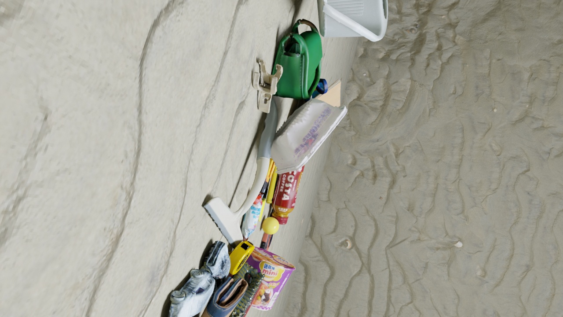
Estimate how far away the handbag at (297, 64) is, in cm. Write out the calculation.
Endpoints: (301, 19), (294, 99)
True size: about 13.9 cm
Size in the image = sqrt((301 - 294)^2 + (99 - 19)^2) = 80 px
Focal length: about 400 px
Distance from the camera = focal length * true size / size in the image = 400 * 13.9 / 80 = 69.5 cm
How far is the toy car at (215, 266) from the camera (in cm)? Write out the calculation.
Endpoints: (219, 240), (216, 286)
True size: about 6.7 cm
Size in the image = sqrt((219 - 216)^2 + (286 - 240)^2) = 46 px
Distance from the camera = focal length * true size / size in the image = 400 * 6.7 / 46 = 58.3 cm
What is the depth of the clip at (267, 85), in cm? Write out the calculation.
Endpoints: (278, 64), (262, 112)
True size: about 7.5 cm
Size in the image = sqrt((278 - 262)^2 + (112 - 64)^2) = 51 px
Distance from the camera = focal length * true size / size in the image = 400 * 7.5 / 51 = 58.8 cm
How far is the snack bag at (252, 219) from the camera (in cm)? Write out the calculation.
Endpoints: (260, 193), (244, 238)
True size: about 8.7 cm
Size in the image = sqrt((260 - 244)^2 + (238 - 193)^2) = 48 px
Distance from the camera = focal length * true size / size in the image = 400 * 8.7 / 48 = 72.5 cm
